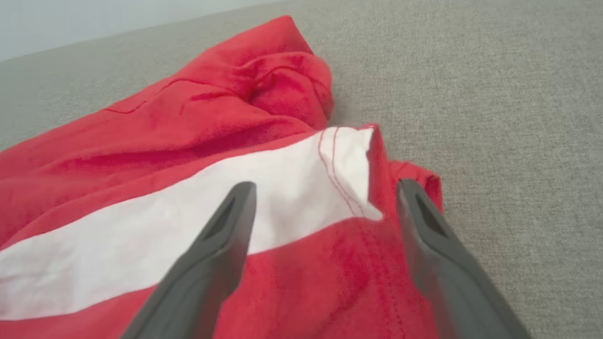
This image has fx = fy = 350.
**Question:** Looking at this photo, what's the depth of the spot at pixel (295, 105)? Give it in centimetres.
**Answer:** 16.7 cm.

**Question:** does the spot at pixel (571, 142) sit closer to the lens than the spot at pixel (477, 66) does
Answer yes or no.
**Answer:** Yes.

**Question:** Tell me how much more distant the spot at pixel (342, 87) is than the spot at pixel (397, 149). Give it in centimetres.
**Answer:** 3.5 cm.

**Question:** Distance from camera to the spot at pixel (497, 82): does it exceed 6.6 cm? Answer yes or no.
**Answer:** Yes.

